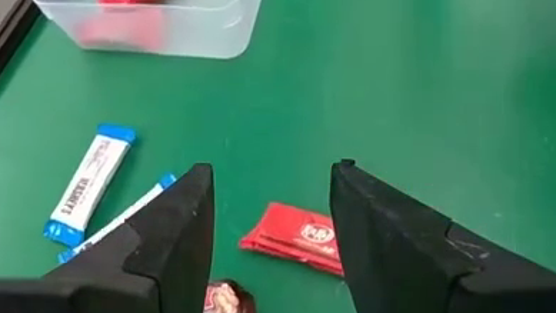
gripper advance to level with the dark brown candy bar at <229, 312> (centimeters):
10.6
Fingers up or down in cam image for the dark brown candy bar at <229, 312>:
down
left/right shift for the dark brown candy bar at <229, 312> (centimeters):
1.2 to the left
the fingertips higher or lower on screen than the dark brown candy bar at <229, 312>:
higher
